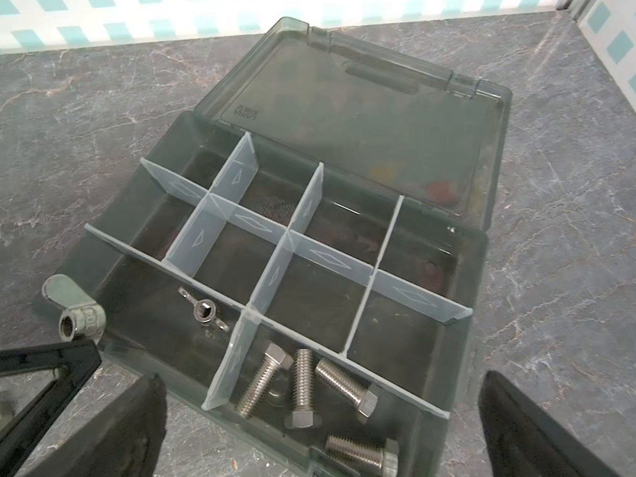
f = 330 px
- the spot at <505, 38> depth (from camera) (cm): 41.2
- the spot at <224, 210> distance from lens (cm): 28.6
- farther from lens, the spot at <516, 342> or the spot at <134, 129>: spot at <134, 129>
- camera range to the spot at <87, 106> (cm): 37.5
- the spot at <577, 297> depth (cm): 29.1
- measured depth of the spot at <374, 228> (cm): 31.2
